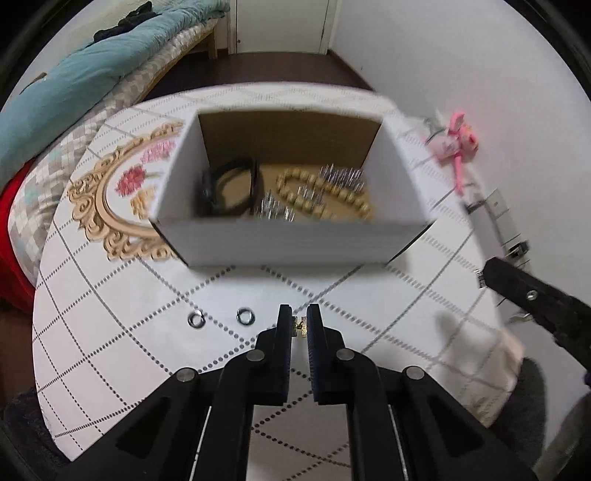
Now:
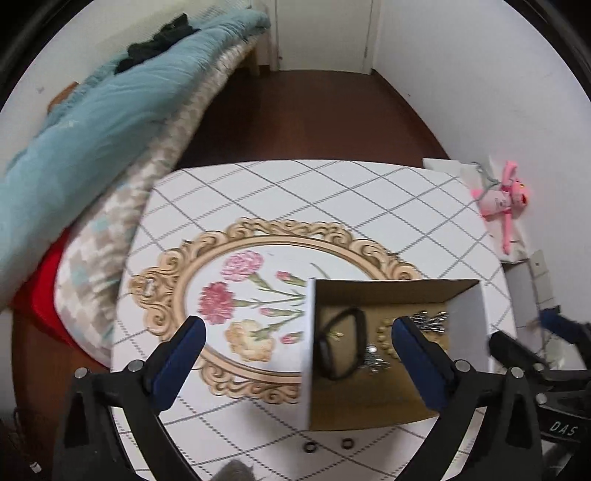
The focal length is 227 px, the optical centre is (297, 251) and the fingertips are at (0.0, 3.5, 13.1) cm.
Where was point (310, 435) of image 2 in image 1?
[197, 301]
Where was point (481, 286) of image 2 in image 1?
[388, 127]
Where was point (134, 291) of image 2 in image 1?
[70, 193]
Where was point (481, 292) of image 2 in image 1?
[388, 133]
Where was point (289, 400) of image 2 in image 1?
[174, 254]
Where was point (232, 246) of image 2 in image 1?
[154, 141]
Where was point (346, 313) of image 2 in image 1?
[241, 166]
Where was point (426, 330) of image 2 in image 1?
[337, 187]
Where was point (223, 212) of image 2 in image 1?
[153, 123]
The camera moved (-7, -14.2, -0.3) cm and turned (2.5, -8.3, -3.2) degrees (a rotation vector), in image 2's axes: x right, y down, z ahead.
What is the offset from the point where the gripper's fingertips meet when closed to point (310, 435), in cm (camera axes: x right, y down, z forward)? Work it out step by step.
Match in image 1: (197, 301)
Lens distortion: too large to triangulate
Depth ≈ 17.1 cm
Right of the camera ≈ 1.4 cm
Down from the camera ≈ 18.5 cm
Offset = (right, down, depth) − fingertips = (1.4, 18.5, 17.1) − (0.0, 3.5, 13.1) = (1.4, 15.0, 4.0) cm
Between the fingers? no
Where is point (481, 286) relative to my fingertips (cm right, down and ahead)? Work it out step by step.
Match in image 1: (388, 127)
Lens distortion: too large to triangulate
Depth ≈ 16.9 cm
Right of the camera ≈ 18.4 cm
Down from the camera ≈ 3.5 cm
Offset = (right, down, depth) − fingertips = (18.4, 3.5, 16.9) − (0.0, 3.5, 13.1) = (18.4, 0.0, 3.8) cm
Between the fingers? no
